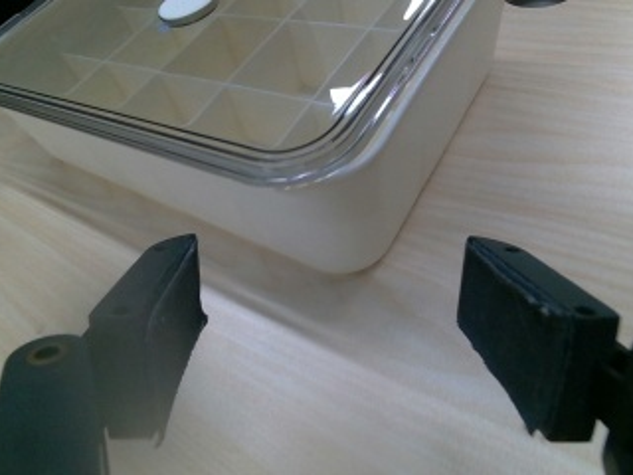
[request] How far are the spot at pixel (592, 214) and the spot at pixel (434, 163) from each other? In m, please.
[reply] 0.074
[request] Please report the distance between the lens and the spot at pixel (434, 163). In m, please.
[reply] 0.225
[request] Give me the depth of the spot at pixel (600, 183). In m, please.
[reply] 0.208
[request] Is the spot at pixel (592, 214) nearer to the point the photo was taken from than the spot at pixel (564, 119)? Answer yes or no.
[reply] Yes
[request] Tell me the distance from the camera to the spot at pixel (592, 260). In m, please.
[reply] 0.187
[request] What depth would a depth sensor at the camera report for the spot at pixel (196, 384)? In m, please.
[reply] 0.190
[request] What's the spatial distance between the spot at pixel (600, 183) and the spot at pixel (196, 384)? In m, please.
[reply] 0.208
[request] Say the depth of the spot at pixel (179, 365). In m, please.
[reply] 0.083
